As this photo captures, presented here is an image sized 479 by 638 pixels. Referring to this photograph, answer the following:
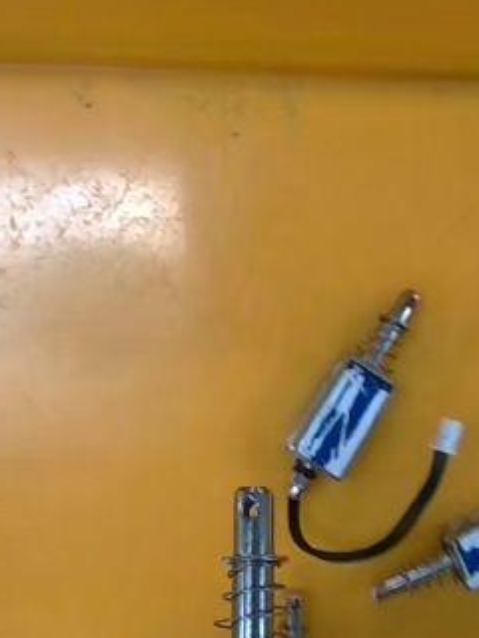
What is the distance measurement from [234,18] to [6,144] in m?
0.069

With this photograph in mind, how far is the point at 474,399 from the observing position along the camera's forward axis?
0.691 feet

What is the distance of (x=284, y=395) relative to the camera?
0.210m

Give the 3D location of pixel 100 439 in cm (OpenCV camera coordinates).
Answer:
(-3.7, 3.3, 21.0)

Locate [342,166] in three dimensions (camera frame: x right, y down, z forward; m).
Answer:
(0.027, -0.039, 0.212)

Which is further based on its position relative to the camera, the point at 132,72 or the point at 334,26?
the point at 132,72

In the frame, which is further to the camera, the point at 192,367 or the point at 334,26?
the point at 192,367

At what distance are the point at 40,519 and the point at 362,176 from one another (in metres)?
0.126

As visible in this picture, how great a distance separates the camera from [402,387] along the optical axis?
0.211 meters

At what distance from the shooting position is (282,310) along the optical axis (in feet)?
0.692

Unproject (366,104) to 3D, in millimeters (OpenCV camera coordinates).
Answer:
(33, -55, 212)

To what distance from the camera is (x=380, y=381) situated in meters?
0.199

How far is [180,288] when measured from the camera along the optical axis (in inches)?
8.30

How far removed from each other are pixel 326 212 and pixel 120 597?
0.118 meters

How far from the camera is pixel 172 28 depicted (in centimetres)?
18.9

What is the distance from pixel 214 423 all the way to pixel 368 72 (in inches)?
3.94

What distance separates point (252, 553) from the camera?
0.105 m

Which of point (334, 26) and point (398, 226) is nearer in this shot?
point (334, 26)

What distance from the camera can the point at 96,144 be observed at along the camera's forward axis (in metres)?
0.211

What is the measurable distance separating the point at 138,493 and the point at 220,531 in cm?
2.5

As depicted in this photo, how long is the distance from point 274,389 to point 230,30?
0.088 m
